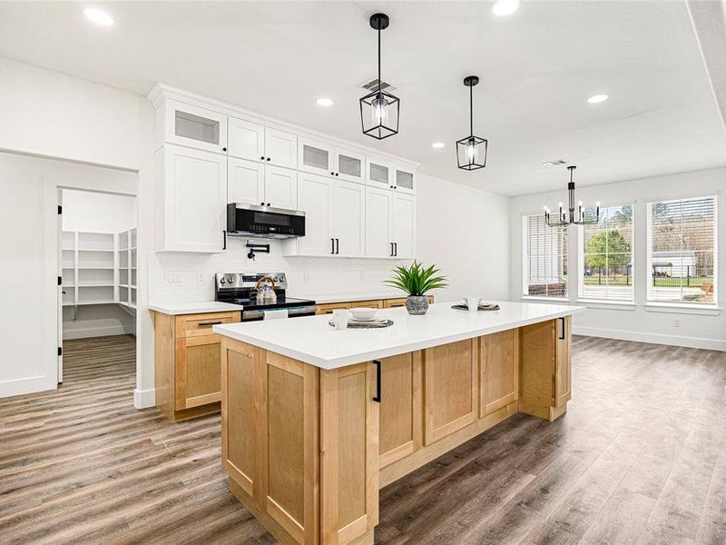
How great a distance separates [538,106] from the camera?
3727 millimetres

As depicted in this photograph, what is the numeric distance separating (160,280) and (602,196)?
23.0ft

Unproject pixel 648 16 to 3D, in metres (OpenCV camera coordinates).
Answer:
(1.69, -1.51, 2.36)

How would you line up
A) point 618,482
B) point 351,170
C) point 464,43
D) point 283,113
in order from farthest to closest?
point 351,170 > point 283,113 > point 464,43 > point 618,482

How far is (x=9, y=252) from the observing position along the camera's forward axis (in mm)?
4060

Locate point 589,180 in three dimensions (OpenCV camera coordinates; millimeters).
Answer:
(3801, -1545, 6726)

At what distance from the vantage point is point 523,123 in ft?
13.6

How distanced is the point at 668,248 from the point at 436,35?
5.94 metres

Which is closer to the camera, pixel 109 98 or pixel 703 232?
pixel 109 98

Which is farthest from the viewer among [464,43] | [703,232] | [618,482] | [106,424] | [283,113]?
[703,232]

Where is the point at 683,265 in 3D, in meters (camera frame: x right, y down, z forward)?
(5.07, -0.11, 6.29)

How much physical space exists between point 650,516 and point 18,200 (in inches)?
222

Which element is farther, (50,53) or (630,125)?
(630,125)

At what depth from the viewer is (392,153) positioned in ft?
17.3

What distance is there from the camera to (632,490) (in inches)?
86.6

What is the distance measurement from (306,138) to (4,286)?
3305 millimetres

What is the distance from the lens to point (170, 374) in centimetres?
332

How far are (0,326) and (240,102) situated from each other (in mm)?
3136

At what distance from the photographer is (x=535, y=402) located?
3.27 meters

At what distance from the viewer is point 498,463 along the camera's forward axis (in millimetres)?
2529

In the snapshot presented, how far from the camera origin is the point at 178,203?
3571mm

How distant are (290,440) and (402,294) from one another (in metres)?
3.86

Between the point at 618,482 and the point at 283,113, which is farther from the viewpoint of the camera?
the point at 283,113
